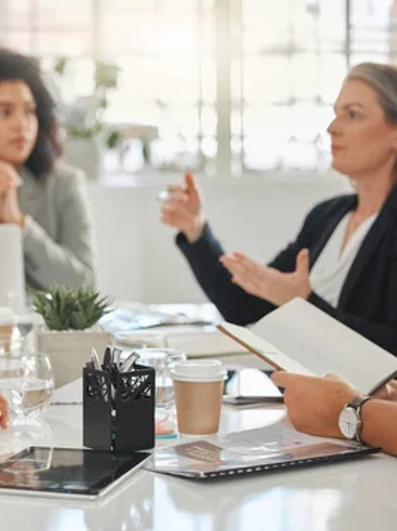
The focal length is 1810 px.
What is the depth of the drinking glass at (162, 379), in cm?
272.3
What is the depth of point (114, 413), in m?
2.511
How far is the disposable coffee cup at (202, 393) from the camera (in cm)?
264.4
